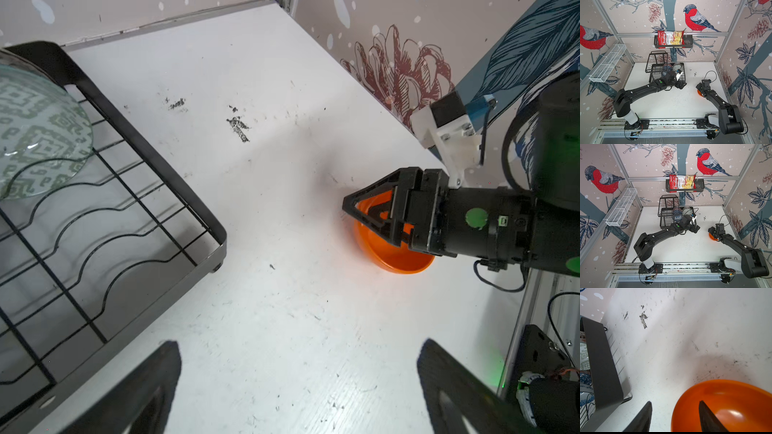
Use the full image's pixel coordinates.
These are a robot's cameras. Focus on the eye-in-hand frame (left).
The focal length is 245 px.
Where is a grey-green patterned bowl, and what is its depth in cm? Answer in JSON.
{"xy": [8, 131], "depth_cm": 24.2}
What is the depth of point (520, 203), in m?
0.181
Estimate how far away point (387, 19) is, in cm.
47.5
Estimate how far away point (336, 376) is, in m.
0.268
